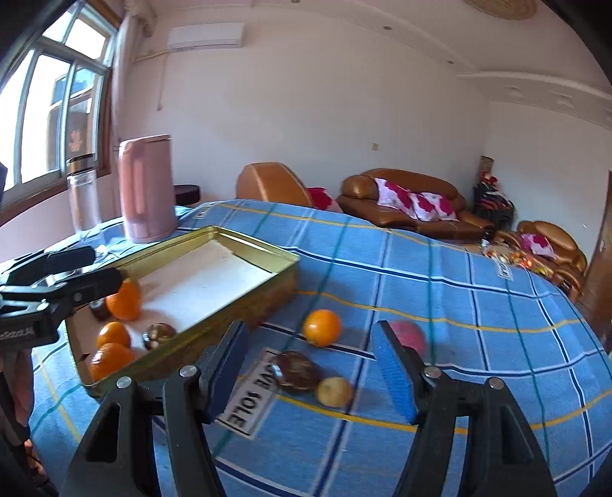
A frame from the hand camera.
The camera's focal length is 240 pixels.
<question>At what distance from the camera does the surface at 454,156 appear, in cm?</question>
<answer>Close to 292.4cm.</answer>
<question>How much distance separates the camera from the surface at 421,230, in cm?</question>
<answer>The surface at 421,230 sits about 210.9cm away.</answer>
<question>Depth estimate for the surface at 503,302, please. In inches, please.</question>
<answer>10.6in or so.</answer>
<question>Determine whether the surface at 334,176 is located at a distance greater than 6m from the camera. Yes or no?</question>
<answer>no</answer>
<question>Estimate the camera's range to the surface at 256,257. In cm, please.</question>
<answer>The camera is 34.8cm from the surface at 256,257.</answer>
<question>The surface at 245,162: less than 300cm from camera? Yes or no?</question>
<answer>yes</answer>
